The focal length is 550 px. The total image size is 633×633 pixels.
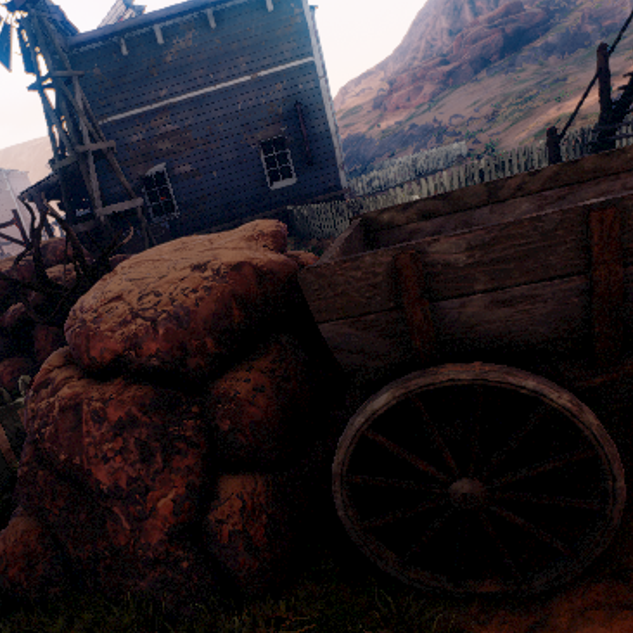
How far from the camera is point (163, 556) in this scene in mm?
2731

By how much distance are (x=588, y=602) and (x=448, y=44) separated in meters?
68.7

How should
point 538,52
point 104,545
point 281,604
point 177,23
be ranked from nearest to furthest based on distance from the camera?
point 281,604, point 104,545, point 177,23, point 538,52

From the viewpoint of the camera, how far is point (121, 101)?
17.5 meters

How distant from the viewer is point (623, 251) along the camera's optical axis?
6.90 ft

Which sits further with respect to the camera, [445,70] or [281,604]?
[445,70]

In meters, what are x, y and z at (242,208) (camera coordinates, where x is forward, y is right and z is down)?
(18.77, -2.55, -3.50)

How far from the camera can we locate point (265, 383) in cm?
308

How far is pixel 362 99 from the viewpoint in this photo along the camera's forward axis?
67.2 m

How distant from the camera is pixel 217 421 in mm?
2938

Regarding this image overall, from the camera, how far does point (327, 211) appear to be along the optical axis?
15.7 metres

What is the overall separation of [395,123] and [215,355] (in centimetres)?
5346

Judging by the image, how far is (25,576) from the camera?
3017 mm

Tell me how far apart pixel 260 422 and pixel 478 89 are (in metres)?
50.6

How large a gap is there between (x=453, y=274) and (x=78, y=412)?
82.5 inches

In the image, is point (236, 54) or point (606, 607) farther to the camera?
point (236, 54)

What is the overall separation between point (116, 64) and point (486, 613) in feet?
61.3

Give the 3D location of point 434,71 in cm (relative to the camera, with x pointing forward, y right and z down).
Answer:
(5439, 1026, -2169)

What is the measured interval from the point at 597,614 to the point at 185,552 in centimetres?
191

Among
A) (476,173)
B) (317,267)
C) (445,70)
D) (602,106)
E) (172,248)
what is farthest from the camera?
(445,70)

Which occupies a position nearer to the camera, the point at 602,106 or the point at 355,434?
the point at 355,434

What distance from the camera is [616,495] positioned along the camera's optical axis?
7.34 feet

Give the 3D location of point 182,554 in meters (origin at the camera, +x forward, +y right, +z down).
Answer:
(2.75, -0.71, 1.26)
